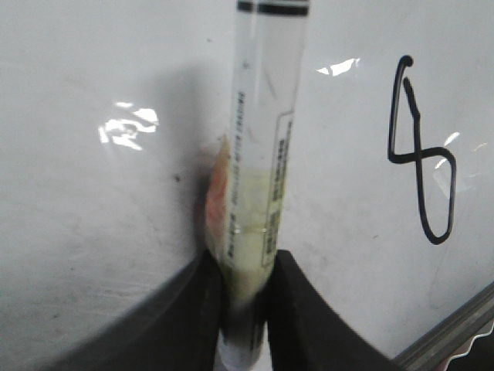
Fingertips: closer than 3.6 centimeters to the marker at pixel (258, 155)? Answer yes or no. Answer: No
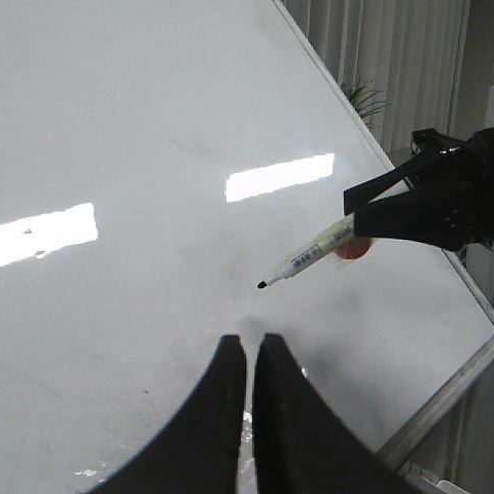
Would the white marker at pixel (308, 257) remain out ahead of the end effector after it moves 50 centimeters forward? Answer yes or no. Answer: No
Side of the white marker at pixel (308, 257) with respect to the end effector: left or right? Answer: right
